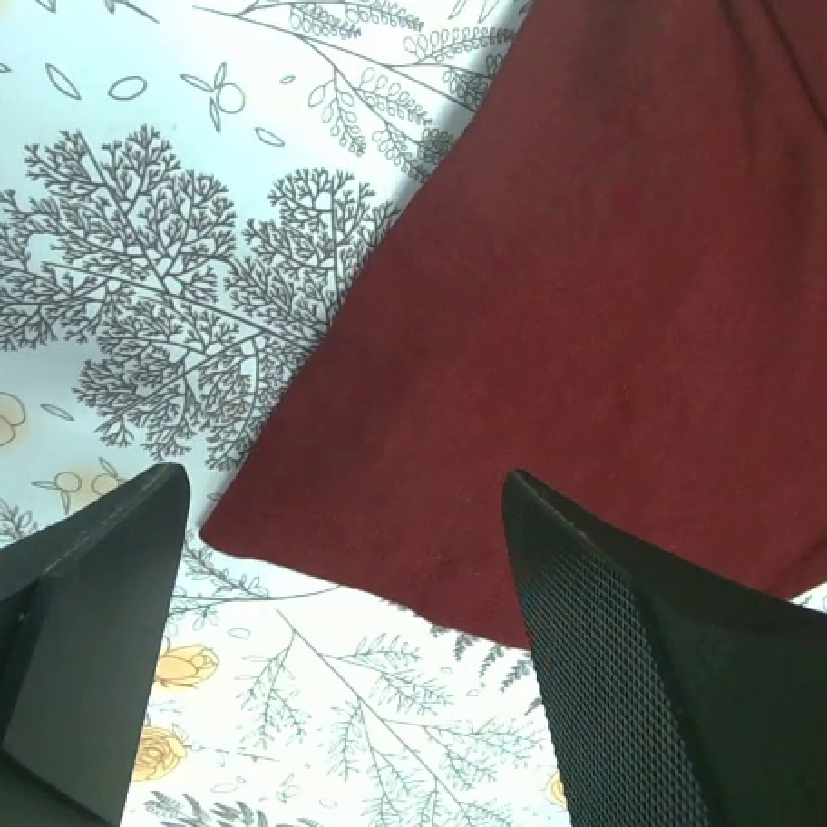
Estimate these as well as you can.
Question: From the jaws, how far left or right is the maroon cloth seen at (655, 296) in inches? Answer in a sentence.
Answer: The left/right displacement of the maroon cloth relative to the tool tip is 3.1 inches right.

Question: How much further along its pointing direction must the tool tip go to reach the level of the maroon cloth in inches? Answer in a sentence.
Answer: Only counting the approach direction, the maroon cloth is forward of the fingertip plane by 2.1 inches.

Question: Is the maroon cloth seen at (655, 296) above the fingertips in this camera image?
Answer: Yes.

